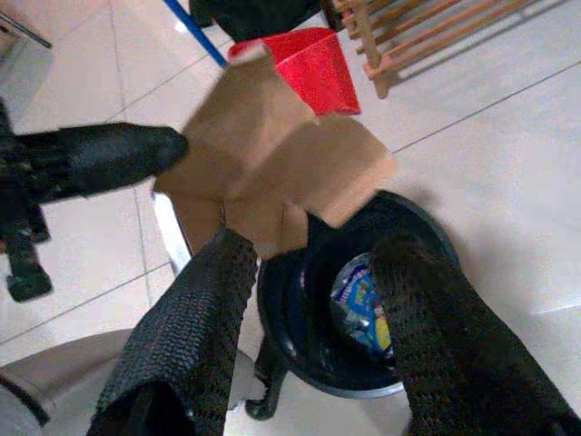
Prompt: Give me the range from the camera to the spot at pixel (456,210).
Response: Roughly 25.3 inches.

Prompt: Please compare the spot at pixel (414,118) and the spot at pixel (94,314) and say which is nearer to the camera.
Response: The spot at pixel (414,118).

Prompt: How far away does the spot at pixel (357,14) sit from the point where this was shot?
Response: Roughly 23.8 inches.

Prompt: Camera distance of the spot at pixel (524,18)?
Response: Roughly 26.4 inches.

Prompt: Find the distance between the spot at pixel (178,63) and the spot at pixel (357,14).
Response: Roughly 23.3 inches.

Prompt: How far is the spot at pixel (178,63) from me, looking through this camera?
Response: Roughly 39.9 inches.

